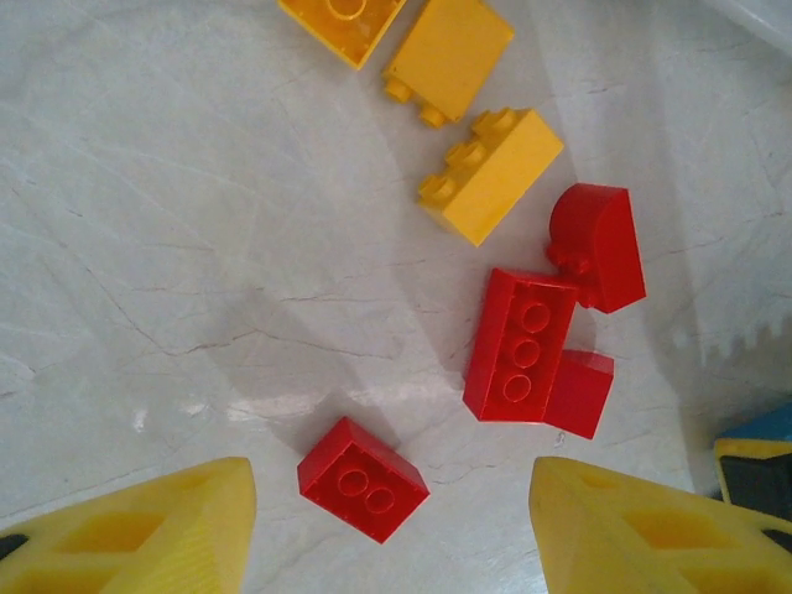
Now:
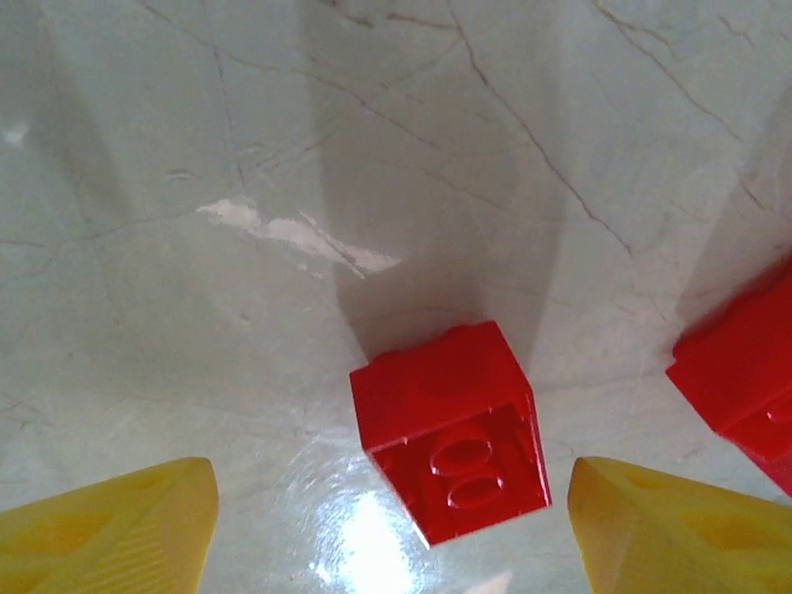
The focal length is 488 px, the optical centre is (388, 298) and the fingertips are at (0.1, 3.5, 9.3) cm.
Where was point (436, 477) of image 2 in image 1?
[349, 498]
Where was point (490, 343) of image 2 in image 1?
[343, 425]
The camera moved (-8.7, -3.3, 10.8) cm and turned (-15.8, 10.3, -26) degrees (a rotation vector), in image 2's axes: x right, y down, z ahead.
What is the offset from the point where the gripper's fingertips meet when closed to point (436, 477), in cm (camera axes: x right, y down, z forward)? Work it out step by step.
In image 1: (349, 498)
Lens distortion: small
Without the rotation = (349, 498) rotated by (15.8, -10.3, 26) degrees = (213, 307)
Disparity in x = 213 - 436 = -223 px
Pixels from centre = 213 - 388 = -175 px
Depth = (focal length · move right - pixels from centre · move ahead) / disparity = (488 · (-8.7) - (-175) · 10.8) / (-223) = (-4245.6 - (-1890)) / (-223) = -2355.6 / (-223) = 10.6 cm
Right of the camera = (x - centre x) · depth / focal length = (436 - 388) · 10.6 / 488 = 1.0 cm
Down from the camera = (y - centre y) · depth / focal length = (477 - 298) · 10.6 / 488 = 3.9 cm
Offset = (right, down, depth) - fingertips = (1.0, 3.9, 10.6) - (0.1, 3.5, 9.3) = (0.9, 0.4, 1.3) cm
Would closing now pinch that exact spot? maybe
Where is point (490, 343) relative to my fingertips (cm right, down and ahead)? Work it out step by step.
In image 1: (343, 425)
Lens distortion: small
Without the rotation = (343, 425) rotated by (15.8, -10.3, 26) degrees = (235, 241)
Disparity in x = 235 - 490 = -255 px
Pixels from centre = 235 - 388 = -153 px
Depth = (focal length · move right - pixels from centre · move ahead) / disparity = (488 · (-8.7) - (-153) · 10.8) / (-255) = (-4245.6 - (-1652.4)) / (-255) = -2593.2 / (-255) = 10.2 cm
Right of the camera = (x - centre x) · depth / focal length = (490 - 388) · 10.2 / 488 = 2.1 cm
Down from the camera = (y - centre y) · depth / focal length = (343 - 298) · 10.2 / 488 = 0.9 cm
Offset = (right, down, depth) - fingertips = (2.1, 0.9, 10.2) - (0.1, 3.5, 9.3) = (2.0, -2.6, 0.9) cm
Would closing now pinch that exact spot? no
